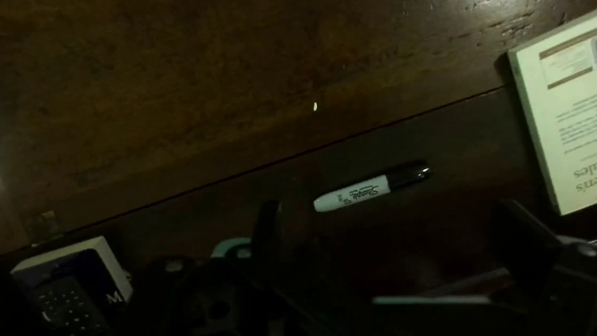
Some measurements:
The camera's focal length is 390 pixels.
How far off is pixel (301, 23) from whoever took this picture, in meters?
About 0.407 m from the camera.
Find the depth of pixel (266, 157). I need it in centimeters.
44.6 cm from the camera.
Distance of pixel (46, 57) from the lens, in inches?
I'd estimate 16.7 in.
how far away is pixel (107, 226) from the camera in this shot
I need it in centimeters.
Looks like 47.7 cm.
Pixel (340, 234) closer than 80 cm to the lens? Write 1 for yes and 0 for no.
1
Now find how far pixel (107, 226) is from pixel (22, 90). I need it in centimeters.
About 17.4 cm, straight-line.
